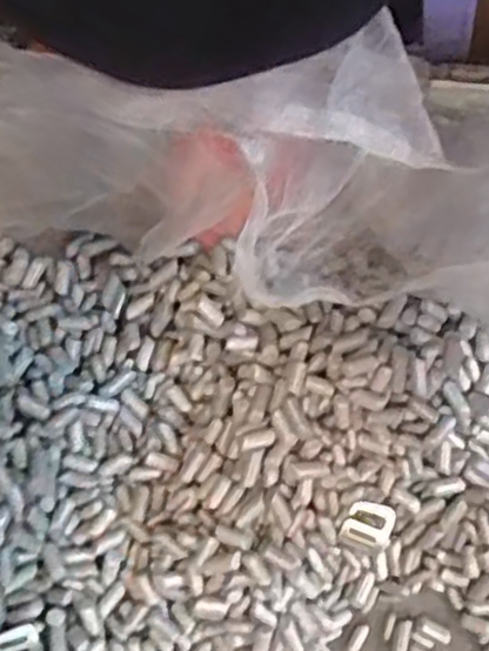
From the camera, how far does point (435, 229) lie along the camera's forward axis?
42.5 cm

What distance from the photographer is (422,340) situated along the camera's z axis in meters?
0.435

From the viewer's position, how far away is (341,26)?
0.239 m

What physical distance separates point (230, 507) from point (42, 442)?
0.117m

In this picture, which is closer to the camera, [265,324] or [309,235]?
[309,235]

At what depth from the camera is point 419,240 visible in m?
0.421

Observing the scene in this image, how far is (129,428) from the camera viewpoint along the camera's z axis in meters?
0.492

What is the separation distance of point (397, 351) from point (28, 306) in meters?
0.230

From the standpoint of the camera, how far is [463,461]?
0.439 metres

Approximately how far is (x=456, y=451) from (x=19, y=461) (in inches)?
9.88

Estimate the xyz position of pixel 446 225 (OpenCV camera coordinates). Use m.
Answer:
(0.112, -0.056, 0.426)

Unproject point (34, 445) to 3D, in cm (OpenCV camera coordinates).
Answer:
(-12.1, 7.0, 47.5)

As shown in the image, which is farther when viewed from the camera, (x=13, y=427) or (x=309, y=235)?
(x=13, y=427)

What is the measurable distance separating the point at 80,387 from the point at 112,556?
0.101 meters

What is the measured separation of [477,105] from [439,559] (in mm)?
305

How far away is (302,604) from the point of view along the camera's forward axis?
44.5 cm

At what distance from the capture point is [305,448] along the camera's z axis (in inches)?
17.19

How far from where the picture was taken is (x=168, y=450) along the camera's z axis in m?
0.477

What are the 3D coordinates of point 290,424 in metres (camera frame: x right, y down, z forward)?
(0.026, 0.054, 0.432)

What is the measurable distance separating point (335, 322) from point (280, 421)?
0.209ft

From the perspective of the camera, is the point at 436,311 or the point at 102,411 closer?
the point at 436,311
